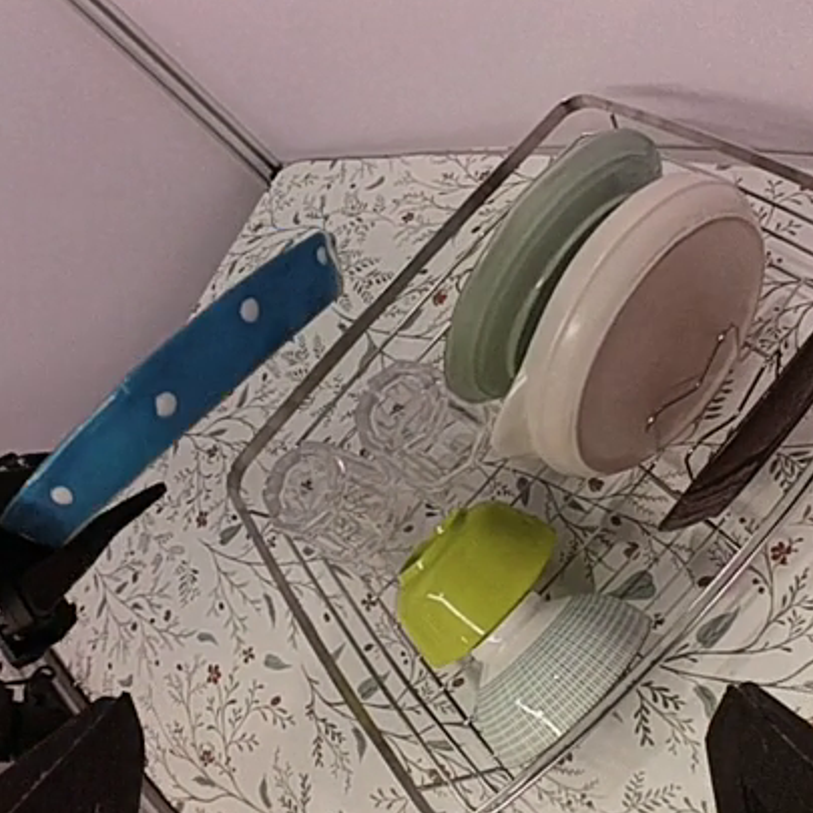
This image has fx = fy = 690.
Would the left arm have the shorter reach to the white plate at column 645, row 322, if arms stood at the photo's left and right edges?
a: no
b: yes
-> a
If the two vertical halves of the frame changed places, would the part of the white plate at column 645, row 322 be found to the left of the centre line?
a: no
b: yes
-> b
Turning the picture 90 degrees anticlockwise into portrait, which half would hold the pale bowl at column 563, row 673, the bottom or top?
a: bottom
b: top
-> b
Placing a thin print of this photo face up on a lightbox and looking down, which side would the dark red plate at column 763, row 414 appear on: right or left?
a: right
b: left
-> a
